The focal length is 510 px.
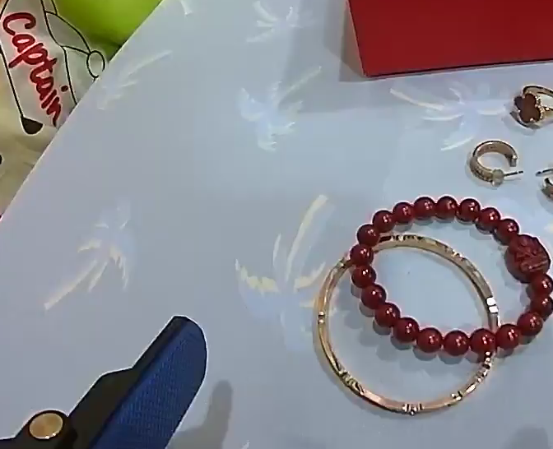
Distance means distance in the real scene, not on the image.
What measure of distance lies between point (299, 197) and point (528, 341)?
0.10m

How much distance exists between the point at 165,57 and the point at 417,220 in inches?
7.23

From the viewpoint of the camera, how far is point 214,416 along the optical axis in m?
0.15

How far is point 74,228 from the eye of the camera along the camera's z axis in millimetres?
217

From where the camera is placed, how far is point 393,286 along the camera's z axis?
0.16 metres

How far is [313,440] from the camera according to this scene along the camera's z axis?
0.14 meters

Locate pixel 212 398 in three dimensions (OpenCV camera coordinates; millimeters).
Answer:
(-22, 55, 155)

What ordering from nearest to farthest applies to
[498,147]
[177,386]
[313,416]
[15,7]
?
1. [177,386]
2. [313,416]
3. [498,147]
4. [15,7]

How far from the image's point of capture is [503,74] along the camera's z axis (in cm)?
20.0

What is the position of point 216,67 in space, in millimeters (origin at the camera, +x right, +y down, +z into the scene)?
(-34, -82, 259)

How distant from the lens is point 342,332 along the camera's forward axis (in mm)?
155

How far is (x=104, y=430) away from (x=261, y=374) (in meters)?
0.08

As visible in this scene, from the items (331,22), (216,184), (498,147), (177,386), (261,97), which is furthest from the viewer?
(331,22)

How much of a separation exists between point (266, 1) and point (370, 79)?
111mm

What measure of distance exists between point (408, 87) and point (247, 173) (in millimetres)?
80

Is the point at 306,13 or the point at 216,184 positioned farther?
the point at 306,13

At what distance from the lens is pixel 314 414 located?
14.2 centimetres

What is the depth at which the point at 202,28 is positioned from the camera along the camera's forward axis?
0.947ft

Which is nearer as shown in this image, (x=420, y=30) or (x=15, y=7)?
(x=420, y=30)

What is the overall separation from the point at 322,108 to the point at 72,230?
126 millimetres

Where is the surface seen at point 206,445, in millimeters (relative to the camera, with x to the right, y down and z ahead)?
(-25, 68, 146)

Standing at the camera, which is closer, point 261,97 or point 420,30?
point 420,30

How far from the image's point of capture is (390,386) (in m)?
0.14
